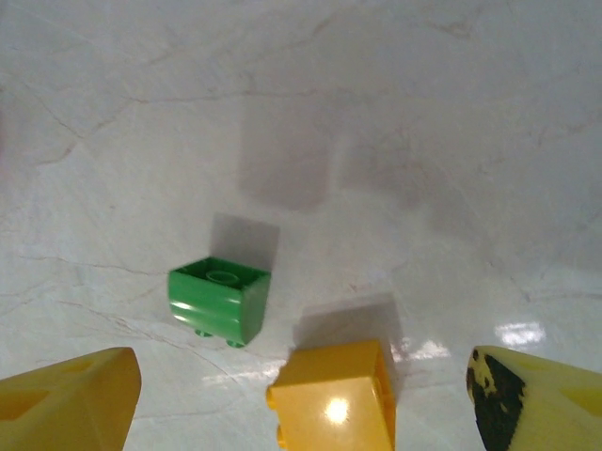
**Can you tell how much farther the camera is from pixel x=106, y=76 than from pixel x=376, y=409?**
about 5 centimeters

